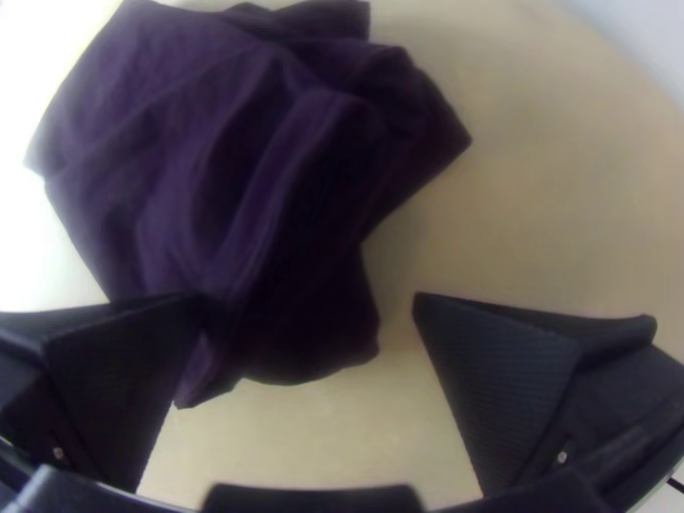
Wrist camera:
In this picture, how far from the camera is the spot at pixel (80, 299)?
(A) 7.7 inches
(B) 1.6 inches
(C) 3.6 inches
A
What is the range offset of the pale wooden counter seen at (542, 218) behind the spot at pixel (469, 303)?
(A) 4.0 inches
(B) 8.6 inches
A
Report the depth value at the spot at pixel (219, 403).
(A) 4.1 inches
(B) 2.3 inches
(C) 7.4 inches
C
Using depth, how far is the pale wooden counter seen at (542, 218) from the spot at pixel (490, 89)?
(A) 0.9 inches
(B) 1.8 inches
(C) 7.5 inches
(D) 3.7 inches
D
